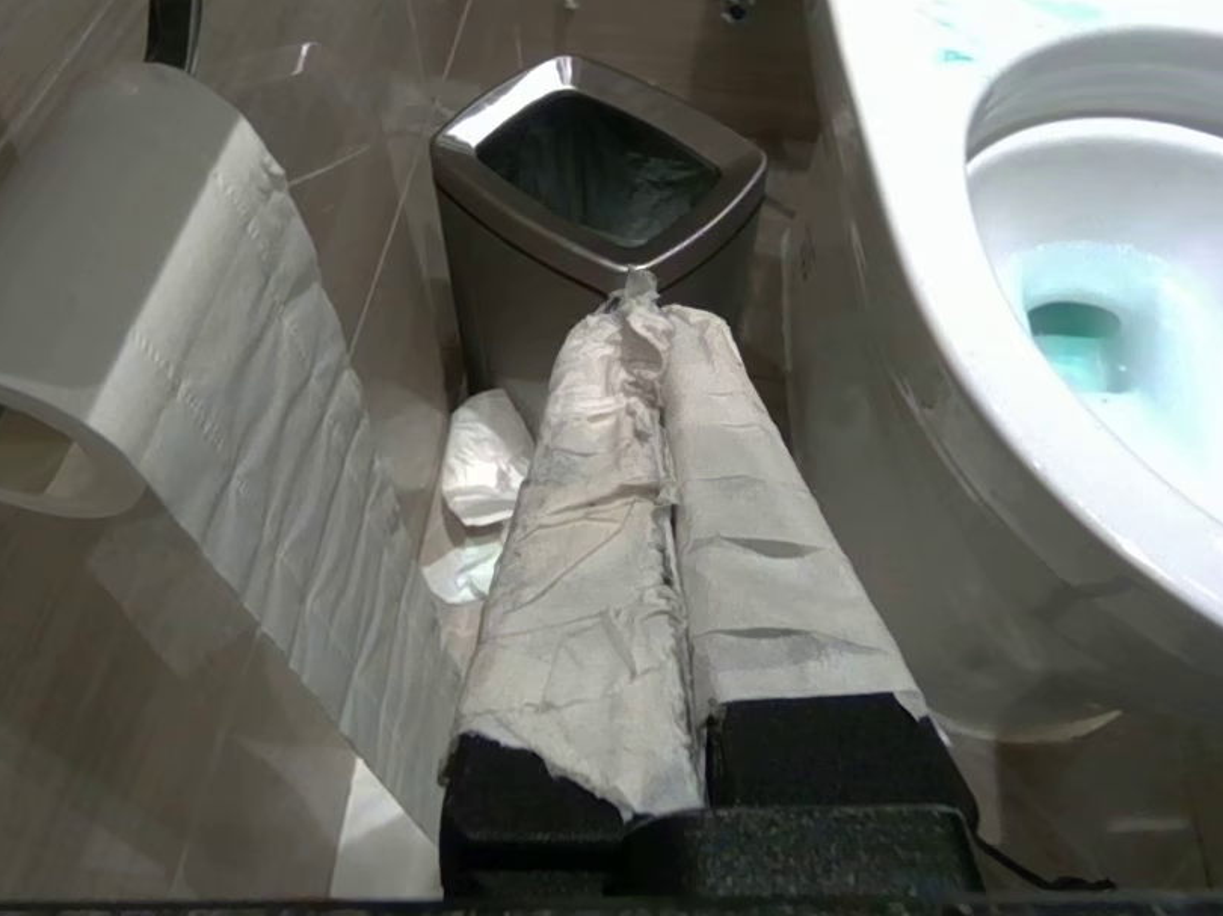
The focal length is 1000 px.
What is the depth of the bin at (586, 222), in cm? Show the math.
Actual size ≈ 25.4 cm
Edges: (453, 289), (750, 140)
Apparent size = sqrt((750 - 453)^2 + (289 - 140)^2) = 332 px
Distance = focal length * actual size / apparent size = 1000 * 25.4 / 332 = 76.5 cm
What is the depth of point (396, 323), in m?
0.747
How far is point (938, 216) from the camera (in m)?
0.504
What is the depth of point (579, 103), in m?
0.787
